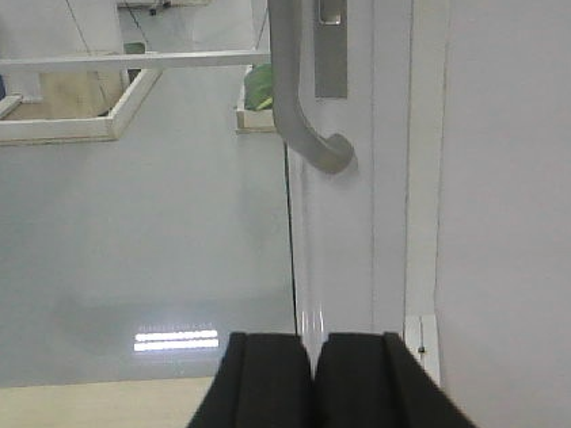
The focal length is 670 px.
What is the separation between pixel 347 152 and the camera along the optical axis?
0.564 meters

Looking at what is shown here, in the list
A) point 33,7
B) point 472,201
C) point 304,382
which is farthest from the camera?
point 472,201

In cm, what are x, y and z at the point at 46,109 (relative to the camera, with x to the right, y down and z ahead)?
(-19.7, -8.7, 56.6)

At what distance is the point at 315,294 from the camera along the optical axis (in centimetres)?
64.2

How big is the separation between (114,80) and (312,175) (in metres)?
0.182

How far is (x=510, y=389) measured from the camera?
2.307 ft

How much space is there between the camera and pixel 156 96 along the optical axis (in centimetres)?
56.3

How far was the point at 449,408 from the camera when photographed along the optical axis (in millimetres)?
91

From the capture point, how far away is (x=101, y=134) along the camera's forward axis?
0.578 meters

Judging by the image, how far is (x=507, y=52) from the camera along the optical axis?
21.40 inches

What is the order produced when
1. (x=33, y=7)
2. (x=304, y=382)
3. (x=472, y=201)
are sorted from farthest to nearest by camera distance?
(x=472, y=201) > (x=33, y=7) > (x=304, y=382)

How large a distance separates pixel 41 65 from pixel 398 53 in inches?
11.26

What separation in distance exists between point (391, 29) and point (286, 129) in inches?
4.61

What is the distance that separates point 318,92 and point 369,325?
0.248 m

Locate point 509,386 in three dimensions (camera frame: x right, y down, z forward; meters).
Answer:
(0.236, 0.182, 0.701)

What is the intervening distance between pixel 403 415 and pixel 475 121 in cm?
51.4

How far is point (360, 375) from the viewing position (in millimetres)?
100

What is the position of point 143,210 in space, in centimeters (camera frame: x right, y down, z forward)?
(-12.9, -0.3, 61.9)

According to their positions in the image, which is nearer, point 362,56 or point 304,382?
point 304,382

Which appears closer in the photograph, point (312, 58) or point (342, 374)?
point (342, 374)

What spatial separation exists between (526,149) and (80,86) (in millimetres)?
384

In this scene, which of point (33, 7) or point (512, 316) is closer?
point (33, 7)

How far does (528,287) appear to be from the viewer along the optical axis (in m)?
0.648
